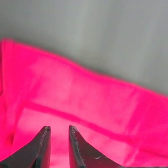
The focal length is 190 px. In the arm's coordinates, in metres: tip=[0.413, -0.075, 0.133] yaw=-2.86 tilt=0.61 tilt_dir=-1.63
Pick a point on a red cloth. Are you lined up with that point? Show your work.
Red cloth: pixel (94, 101)
Where the gripper would land if lowered straight down: (42, 98)
Gap right in the image ≈ 0.070 m
Gap up in the image ≈ -0.008 m
Image right, in the arm's axes = (cos(yaw), sin(yaw)) = (cos(-2.86), sin(-2.86)) = (-0.961, -0.278)
Image up, in the arm's axes = (-sin(yaw), cos(yaw)) = (0.278, -0.961)
Move = gap right · image right + gap up · image up = 0.070 · (-0.961, -0.278) + (-0.008) · (0.278, -0.961) = (-0.069, -0.012) m
Goal = tip + move = (0.413, -0.075) + (-0.069, -0.012) = (0.344, -0.087) m
Length of the move = √((-0.069)² + (-0.012)²) = 0.070 m
Lined up (within 0.02 m)? 0.070 ≥ 0.02, so no
